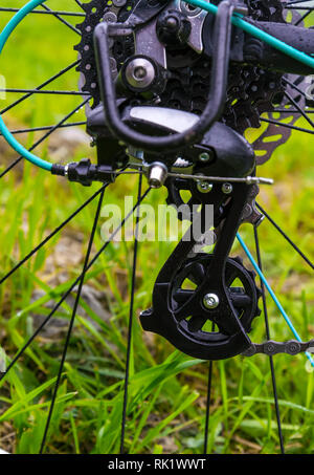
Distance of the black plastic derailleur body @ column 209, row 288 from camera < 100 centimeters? Yep
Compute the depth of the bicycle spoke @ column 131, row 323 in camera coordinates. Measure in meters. 0.615 meters
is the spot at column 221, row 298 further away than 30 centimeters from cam Yep
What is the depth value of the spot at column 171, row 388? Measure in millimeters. 699 millimeters
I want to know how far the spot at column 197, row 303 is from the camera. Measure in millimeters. 542 millimeters
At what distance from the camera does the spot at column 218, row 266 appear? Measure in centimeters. 53.8 centimeters
